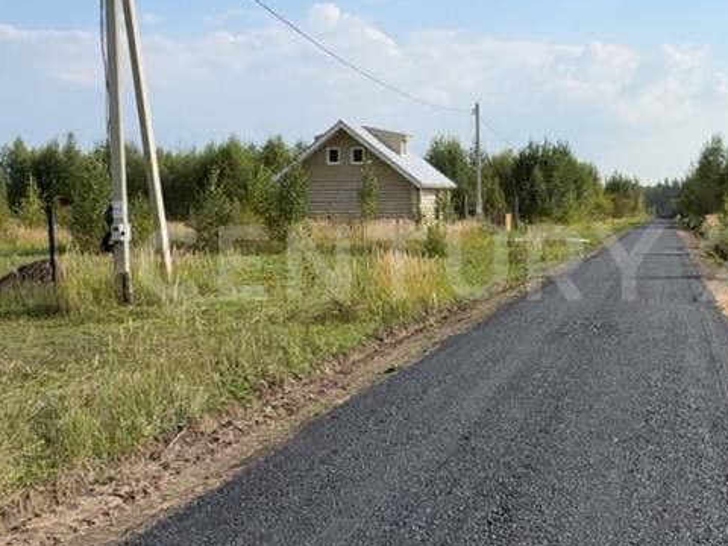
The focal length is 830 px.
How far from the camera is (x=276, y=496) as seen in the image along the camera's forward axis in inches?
209

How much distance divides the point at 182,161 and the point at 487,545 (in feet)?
181

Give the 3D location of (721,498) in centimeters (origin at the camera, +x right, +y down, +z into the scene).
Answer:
(218, 138, 484)

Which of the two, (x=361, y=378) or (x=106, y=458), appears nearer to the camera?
(x=106, y=458)

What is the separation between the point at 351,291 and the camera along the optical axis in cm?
1373

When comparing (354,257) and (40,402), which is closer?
(40,402)

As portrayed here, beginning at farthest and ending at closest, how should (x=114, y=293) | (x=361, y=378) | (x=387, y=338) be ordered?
(x=114, y=293) > (x=387, y=338) > (x=361, y=378)

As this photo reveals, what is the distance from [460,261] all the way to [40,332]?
12978 millimetres

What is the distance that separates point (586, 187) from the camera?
61.4 metres

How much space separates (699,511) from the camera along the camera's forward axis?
463 cm

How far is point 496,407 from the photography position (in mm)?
7222

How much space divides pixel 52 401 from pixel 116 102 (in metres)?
7.44

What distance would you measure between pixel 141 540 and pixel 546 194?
154 ft

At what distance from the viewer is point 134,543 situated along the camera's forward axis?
15.5ft

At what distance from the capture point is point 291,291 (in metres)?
15.8

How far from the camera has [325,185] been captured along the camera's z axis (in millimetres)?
38635

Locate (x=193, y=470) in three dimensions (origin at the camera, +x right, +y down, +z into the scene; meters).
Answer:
(-1.19, 1.40, 6.05)

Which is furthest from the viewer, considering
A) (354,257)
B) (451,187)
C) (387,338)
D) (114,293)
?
(451,187)

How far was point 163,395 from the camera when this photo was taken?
7354mm

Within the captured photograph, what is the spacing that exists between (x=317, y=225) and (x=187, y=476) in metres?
25.1

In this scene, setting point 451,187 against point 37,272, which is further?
point 451,187

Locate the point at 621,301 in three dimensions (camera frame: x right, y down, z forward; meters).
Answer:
(4.64, 0.51, 14.48)

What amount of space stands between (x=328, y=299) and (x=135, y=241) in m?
7.10
